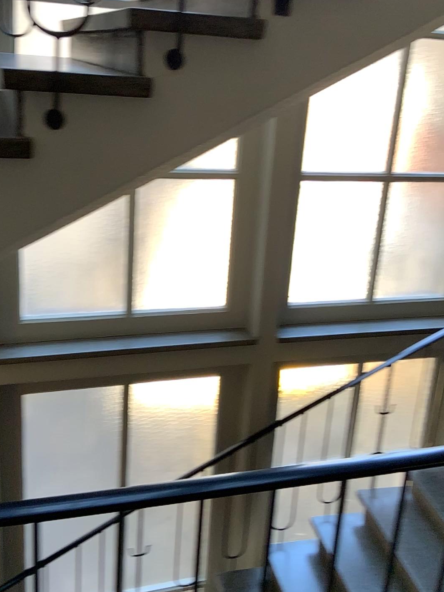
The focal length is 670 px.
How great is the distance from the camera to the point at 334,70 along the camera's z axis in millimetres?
1820

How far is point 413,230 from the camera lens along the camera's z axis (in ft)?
14.3

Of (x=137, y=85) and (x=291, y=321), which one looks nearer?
(x=137, y=85)

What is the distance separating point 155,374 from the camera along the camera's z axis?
4008 mm

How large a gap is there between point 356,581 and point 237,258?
1.99m

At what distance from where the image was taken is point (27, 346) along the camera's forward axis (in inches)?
152

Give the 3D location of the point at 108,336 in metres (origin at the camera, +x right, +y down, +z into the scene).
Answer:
(-0.67, 0.24, 4.01)

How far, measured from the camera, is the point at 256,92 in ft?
5.79

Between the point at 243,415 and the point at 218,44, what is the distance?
3.00m

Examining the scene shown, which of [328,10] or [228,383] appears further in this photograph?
[228,383]

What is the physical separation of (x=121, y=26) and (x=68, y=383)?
2.26 m

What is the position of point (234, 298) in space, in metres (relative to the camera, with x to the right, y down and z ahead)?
(0.08, 0.02, 4.15)

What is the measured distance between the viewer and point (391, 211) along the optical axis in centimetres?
426

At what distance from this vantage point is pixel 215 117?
176 centimetres

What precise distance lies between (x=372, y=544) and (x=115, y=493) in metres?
3.33

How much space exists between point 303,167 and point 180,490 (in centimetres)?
306

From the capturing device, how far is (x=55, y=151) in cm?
166

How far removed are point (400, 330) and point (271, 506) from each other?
1486 mm

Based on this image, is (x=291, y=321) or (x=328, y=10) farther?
(x=291, y=321)

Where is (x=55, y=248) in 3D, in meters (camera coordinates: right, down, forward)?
(-0.96, -0.27, 3.86)

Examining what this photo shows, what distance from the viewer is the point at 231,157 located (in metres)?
3.89
